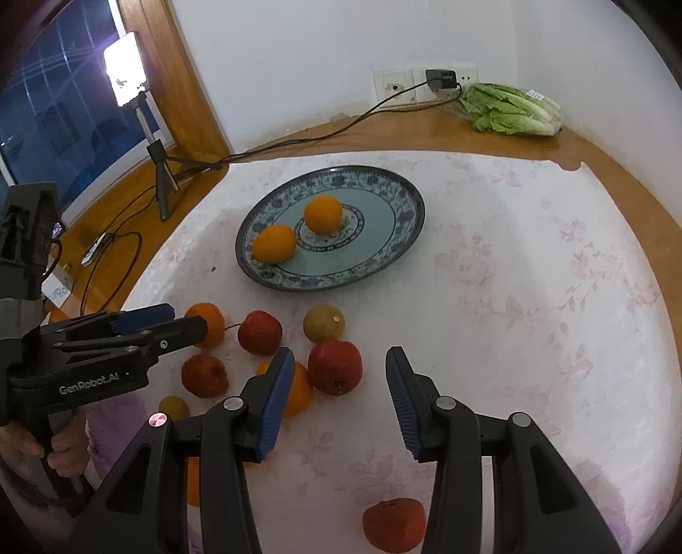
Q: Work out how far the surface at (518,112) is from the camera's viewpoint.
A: Around 29.4 cm.
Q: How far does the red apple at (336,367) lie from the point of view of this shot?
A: Around 13.7 cm.
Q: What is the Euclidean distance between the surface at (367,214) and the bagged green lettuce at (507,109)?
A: Around 35.7 cm.
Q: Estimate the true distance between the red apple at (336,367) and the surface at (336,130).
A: Around 45.0 cm.
